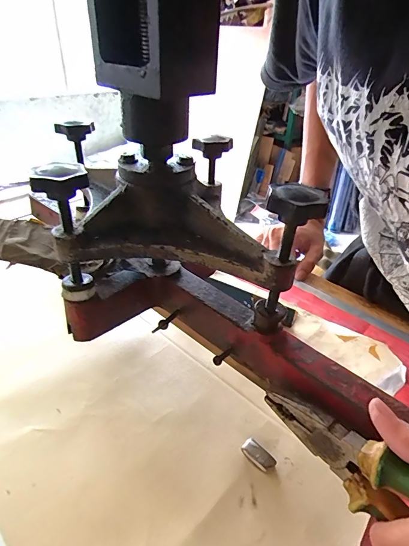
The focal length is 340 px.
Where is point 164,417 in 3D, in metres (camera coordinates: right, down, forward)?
(-0.035, 0.125, 0.295)

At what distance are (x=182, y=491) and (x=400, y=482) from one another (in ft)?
0.49

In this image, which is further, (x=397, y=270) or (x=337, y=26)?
(x=397, y=270)

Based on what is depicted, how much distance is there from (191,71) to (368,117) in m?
0.12

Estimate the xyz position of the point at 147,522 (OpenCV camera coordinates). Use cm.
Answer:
(-3.9, 17.1, 23.3)

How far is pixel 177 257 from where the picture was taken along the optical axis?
24.7cm

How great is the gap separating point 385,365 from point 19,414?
347mm

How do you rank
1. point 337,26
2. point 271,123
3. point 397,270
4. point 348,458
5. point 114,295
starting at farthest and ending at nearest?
point 271,123, point 397,270, point 114,295, point 337,26, point 348,458

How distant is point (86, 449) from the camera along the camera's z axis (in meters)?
0.28

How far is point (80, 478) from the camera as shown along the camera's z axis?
25.7cm

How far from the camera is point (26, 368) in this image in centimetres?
32.6

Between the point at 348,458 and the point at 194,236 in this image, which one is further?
the point at 194,236

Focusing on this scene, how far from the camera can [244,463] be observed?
262 millimetres

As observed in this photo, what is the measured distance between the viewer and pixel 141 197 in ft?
0.83

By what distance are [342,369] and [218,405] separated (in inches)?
4.85

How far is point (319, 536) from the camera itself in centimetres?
22.6

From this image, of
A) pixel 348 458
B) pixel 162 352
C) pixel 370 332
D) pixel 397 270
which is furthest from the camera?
pixel 370 332

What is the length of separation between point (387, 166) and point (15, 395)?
0.35 m

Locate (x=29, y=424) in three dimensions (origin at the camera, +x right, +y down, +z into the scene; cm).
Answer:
(-14.8, 12.8, 28.8)

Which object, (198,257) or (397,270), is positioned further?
(397,270)

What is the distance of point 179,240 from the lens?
256 millimetres

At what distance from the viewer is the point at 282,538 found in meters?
0.23

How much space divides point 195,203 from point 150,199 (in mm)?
35
